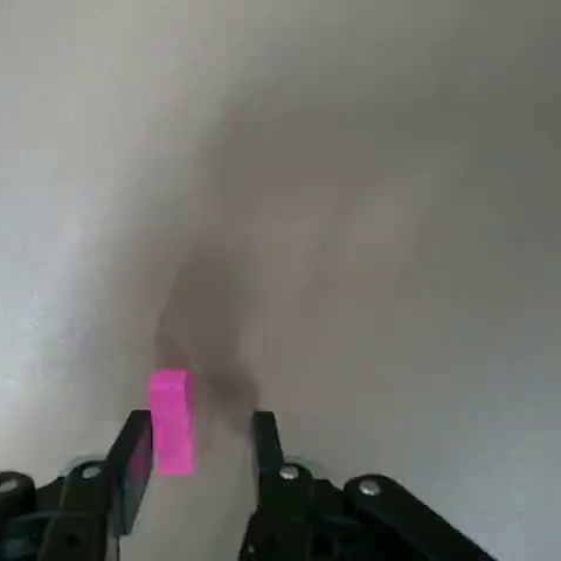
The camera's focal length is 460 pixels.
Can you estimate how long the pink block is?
1.4 inches
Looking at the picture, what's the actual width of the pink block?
0.5 inches
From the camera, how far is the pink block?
5.7 inches
